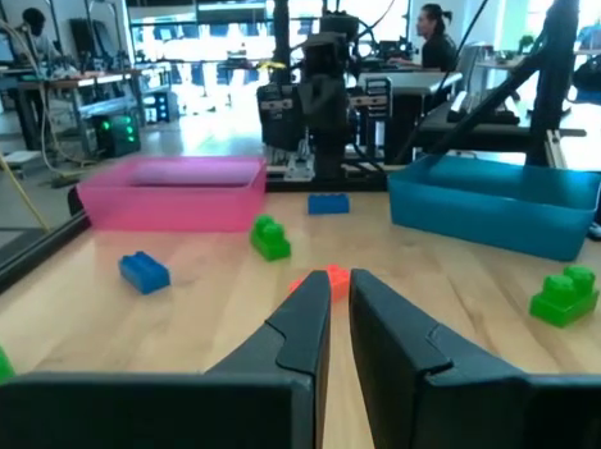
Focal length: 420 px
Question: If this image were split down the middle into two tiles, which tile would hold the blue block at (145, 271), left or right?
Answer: left

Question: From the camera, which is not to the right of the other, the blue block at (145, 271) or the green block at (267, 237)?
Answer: the blue block

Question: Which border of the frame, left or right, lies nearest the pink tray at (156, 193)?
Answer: left

